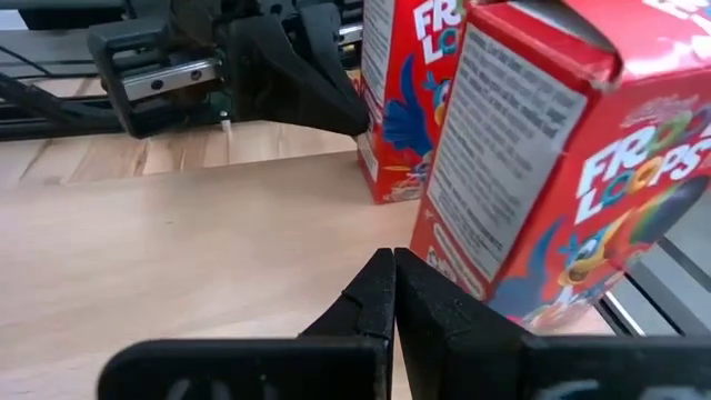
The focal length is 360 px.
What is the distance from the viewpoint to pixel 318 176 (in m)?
0.215

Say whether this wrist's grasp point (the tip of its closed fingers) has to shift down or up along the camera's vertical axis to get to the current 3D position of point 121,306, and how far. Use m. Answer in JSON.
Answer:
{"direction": "down", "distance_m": 0.026}

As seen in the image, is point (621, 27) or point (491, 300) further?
point (491, 300)

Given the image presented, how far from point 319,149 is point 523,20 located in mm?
422

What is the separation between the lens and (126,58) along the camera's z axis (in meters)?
0.161

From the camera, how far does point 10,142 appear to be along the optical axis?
456 mm

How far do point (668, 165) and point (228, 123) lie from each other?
1.660 ft

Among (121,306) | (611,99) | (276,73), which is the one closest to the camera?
(611,99)

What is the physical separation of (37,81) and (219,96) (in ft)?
1.929

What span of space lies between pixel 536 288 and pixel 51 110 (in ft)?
1.892

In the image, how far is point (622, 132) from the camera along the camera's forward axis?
2.79 inches

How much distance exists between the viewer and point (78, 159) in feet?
1.447

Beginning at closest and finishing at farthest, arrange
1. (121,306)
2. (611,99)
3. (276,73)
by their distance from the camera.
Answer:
(611,99) < (121,306) < (276,73)

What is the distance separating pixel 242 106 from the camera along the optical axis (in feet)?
0.648

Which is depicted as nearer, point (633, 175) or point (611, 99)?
point (611, 99)

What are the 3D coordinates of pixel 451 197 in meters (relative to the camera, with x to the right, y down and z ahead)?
(0.027, -0.001, 0.109)

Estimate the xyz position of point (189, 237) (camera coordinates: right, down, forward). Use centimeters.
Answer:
(-8.6, 1.8, 17.8)

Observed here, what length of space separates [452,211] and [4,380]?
16.7 centimetres

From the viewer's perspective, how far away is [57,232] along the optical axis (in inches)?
6.91

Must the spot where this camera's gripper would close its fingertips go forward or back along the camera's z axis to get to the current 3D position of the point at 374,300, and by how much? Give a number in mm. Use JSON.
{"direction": "back", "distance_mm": 38}

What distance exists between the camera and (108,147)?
1.514 feet

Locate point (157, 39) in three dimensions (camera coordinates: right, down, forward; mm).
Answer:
(-96, -75, 166)

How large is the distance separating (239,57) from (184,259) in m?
0.102

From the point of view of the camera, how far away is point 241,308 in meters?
0.153

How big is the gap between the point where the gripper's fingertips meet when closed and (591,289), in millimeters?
76

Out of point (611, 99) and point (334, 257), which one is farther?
point (334, 257)

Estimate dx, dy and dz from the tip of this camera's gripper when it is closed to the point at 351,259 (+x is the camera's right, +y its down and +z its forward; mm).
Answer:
(-16, 10, 65)
